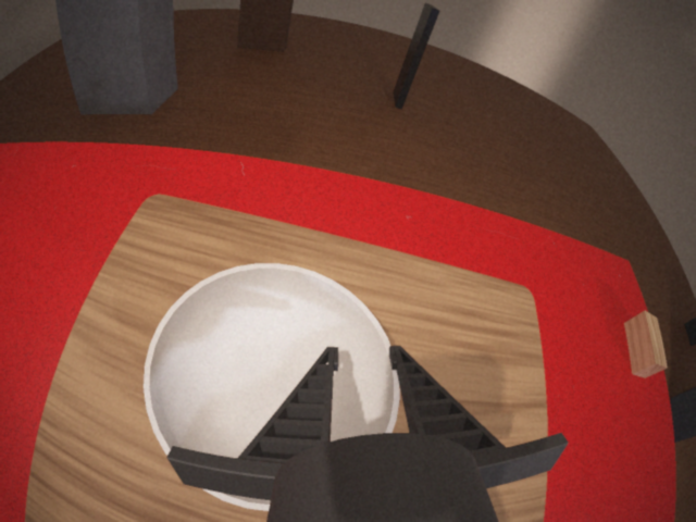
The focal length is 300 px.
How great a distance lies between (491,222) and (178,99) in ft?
6.235

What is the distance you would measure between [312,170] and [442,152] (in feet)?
5.249

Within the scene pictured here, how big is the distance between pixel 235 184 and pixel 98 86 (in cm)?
185.8

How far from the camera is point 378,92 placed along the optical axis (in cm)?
193.5

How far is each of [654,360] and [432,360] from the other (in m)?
0.277

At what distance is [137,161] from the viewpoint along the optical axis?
22.6cm

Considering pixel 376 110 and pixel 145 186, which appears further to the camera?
pixel 376 110

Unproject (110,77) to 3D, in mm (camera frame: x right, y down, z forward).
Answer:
(-1311, -1011, 1087)

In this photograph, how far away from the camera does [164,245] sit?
7.38 inches

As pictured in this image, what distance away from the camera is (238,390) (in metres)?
0.147

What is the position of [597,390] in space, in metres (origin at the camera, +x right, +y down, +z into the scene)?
(0.234, 0.122, 0.198)

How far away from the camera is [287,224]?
22.1cm

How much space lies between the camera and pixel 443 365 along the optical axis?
0.185 m

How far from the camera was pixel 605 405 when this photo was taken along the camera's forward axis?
0.191 meters

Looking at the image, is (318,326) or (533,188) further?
(533,188)

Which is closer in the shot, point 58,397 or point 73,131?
point 58,397

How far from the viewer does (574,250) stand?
11.77 inches
